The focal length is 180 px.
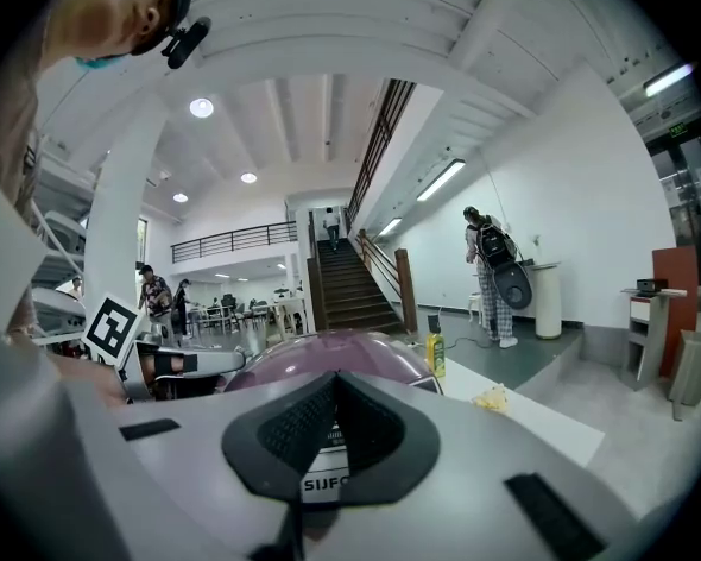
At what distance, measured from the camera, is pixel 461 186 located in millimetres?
2650

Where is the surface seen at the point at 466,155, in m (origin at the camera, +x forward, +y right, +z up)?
(2.252, 1.854, 1.982)

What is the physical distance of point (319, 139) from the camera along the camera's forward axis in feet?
18.677

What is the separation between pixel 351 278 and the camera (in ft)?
13.674

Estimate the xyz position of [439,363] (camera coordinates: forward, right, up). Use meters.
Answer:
(0.509, 0.282, -0.259)

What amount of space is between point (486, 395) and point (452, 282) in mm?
3606

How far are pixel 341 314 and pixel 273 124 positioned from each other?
630.7 cm

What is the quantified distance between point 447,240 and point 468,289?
1048 mm

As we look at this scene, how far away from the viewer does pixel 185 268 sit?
5803 mm

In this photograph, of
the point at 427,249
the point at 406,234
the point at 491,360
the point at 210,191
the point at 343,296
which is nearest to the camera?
the point at 491,360

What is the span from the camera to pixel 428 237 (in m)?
3.954

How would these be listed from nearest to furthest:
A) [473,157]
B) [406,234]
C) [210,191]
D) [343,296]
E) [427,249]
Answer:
[473,157] → [343,296] → [427,249] → [406,234] → [210,191]

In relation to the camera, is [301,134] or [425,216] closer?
[425,216]

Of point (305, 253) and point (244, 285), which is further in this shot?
point (244, 285)

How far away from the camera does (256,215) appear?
6.588 meters

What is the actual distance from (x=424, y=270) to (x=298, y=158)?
6.642 meters

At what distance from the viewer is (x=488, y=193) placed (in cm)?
216.6

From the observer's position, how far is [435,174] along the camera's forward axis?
9.162 feet

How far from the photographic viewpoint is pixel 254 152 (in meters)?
5.452

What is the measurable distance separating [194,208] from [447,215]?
9.415 meters

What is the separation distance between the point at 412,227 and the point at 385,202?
141.0cm

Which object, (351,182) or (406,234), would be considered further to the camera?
(351,182)

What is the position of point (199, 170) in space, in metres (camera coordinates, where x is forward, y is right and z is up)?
(5.055, -5.893, 4.395)
